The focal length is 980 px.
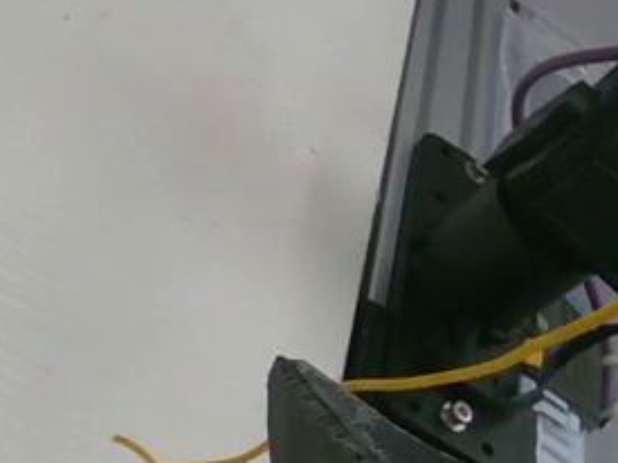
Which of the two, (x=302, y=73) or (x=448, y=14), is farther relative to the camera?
(x=448, y=14)

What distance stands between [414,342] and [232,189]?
0.109 m

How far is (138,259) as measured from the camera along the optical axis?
0.406 meters

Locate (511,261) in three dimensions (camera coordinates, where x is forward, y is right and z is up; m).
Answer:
(0.458, 0.085, -0.014)

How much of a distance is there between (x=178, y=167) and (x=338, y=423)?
0.351m

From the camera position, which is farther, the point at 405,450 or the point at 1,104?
the point at 1,104

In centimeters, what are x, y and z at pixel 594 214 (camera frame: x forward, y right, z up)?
(42.4, 11.1, 0.6)

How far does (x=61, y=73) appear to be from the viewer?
1.456ft

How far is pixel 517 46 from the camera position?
715 millimetres

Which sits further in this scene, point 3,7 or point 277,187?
point 277,187

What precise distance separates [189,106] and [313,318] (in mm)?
122

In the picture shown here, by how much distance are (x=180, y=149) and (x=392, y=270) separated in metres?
0.121

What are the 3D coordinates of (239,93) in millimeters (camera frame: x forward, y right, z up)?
(510, -37, 71)

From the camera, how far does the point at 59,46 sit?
45.3 centimetres

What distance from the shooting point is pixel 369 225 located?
507 mm

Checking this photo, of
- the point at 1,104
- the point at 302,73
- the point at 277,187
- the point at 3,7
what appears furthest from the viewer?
the point at 302,73

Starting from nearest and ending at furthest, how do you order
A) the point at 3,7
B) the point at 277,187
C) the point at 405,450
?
the point at 405,450, the point at 3,7, the point at 277,187

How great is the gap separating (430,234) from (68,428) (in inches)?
8.72

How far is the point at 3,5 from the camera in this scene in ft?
1.467

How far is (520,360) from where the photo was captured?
1.664 ft

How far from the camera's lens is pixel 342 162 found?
52.6 cm

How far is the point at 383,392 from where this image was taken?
0.438 m

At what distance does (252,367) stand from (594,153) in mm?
158
